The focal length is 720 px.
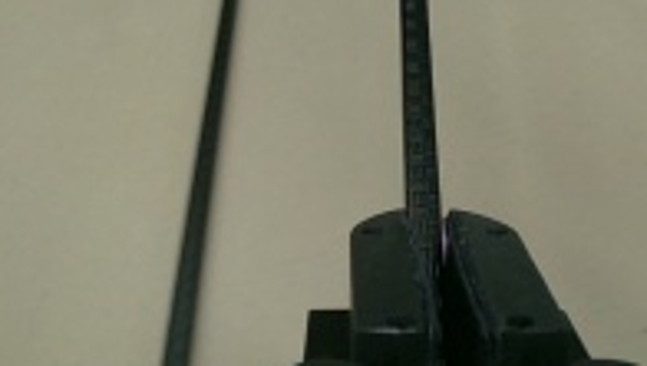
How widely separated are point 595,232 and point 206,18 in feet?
0.429

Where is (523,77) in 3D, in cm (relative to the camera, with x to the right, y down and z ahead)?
(5.8, -3.0, 20.6)

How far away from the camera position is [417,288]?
0.084 meters

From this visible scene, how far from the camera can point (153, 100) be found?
20.7 centimetres

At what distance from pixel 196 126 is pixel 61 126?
0.123ft

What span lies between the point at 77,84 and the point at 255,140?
0.056m

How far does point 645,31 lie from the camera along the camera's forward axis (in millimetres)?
215

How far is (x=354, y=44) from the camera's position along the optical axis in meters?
0.216

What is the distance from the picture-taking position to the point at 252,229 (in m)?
0.181

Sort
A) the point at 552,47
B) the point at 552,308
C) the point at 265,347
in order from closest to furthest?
the point at 552,308 < the point at 265,347 < the point at 552,47

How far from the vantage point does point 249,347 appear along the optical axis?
163 mm

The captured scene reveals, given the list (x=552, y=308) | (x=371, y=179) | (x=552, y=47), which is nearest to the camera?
(x=552, y=308)

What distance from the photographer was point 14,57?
21.9 cm

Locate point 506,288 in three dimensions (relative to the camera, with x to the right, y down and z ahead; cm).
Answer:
(2.1, 1.2, 8.2)

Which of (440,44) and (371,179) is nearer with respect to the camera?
(371,179)

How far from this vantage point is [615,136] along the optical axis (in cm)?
19.3

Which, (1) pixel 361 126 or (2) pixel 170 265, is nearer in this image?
(2) pixel 170 265

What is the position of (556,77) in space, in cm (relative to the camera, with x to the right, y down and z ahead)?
(6.7, -3.0, 20.6)

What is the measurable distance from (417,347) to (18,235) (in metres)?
0.139

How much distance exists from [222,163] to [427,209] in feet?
0.326

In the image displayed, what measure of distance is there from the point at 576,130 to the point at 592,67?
0.025 metres

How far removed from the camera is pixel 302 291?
17.1cm

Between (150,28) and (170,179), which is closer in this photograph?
(170,179)
